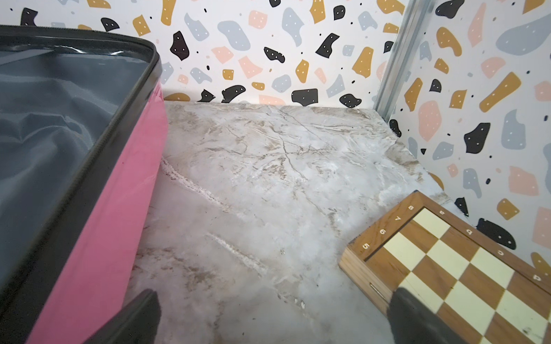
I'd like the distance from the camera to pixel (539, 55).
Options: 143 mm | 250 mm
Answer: 250 mm
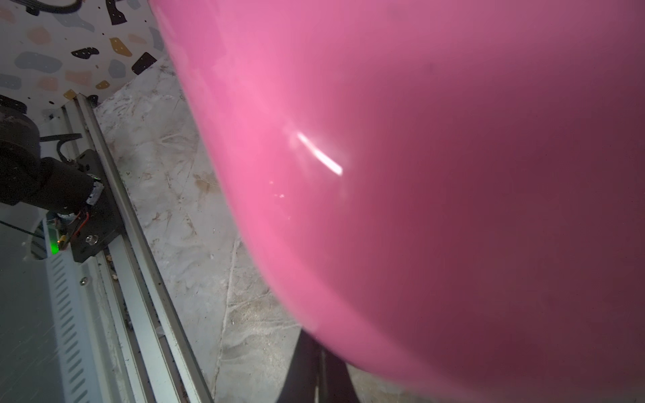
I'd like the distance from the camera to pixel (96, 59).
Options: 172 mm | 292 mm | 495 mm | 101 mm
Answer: 495 mm
